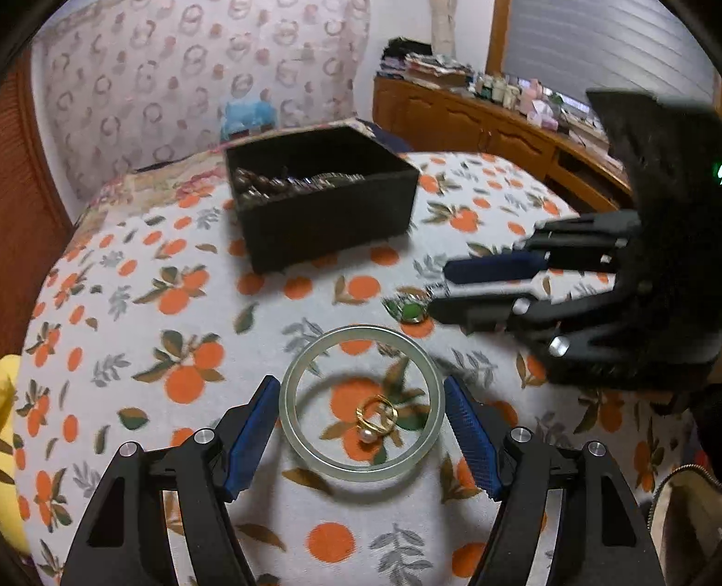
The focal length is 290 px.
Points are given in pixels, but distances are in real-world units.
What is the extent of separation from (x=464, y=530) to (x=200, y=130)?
2171 mm

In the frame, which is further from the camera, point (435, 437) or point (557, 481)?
point (435, 437)

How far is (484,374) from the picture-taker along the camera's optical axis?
0.15m

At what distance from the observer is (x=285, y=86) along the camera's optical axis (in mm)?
1547

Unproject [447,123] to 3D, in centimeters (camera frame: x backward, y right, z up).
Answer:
(-139.7, 50.1, 99.8)

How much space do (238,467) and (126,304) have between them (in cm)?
18.4

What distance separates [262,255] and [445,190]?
21.0 cm

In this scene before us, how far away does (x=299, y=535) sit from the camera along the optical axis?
0.299 feet

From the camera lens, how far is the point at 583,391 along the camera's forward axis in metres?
0.14

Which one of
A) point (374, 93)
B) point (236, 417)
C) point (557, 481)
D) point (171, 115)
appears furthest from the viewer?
point (374, 93)

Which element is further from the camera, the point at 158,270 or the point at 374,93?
the point at 374,93

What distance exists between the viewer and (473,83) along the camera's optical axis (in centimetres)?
137.7

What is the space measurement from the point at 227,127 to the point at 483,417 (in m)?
2.08

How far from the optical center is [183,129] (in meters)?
1.40

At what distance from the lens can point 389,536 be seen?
0.305 feet

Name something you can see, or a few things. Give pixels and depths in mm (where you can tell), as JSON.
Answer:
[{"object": "orange-print cloth", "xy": [132, 324], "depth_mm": 155}, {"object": "pale bangle", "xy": [361, 403]}]

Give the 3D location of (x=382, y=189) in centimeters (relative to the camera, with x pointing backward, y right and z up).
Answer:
(-18.4, 1.4, 7.0)

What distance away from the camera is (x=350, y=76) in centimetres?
165.1
